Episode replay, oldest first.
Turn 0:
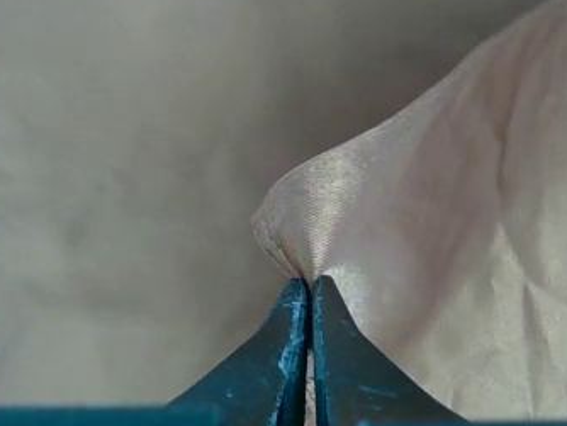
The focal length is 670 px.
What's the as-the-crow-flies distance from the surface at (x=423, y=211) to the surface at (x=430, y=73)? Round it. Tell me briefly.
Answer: ~2 in
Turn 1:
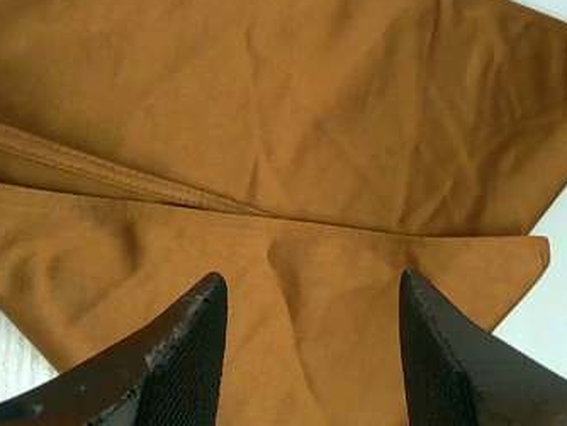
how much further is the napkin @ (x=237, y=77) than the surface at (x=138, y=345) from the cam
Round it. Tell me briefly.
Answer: 7 in farther.
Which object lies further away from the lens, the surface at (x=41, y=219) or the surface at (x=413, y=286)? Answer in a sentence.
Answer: I think the surface at (x=41, y=219).
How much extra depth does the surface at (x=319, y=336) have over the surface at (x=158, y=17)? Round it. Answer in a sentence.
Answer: The surface at (x=319, y=336) sits 2 in further back.
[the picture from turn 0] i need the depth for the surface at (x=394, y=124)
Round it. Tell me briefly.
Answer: About 10 in from the camera.
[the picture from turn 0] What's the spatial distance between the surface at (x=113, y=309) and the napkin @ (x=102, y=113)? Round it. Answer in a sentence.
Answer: They're about 3 in apart.
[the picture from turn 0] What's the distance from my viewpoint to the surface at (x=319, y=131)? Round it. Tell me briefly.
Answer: About 10 in from the camera.
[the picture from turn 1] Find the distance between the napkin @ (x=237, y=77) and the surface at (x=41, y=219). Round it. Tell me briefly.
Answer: Roughly 4 in in a straight line.
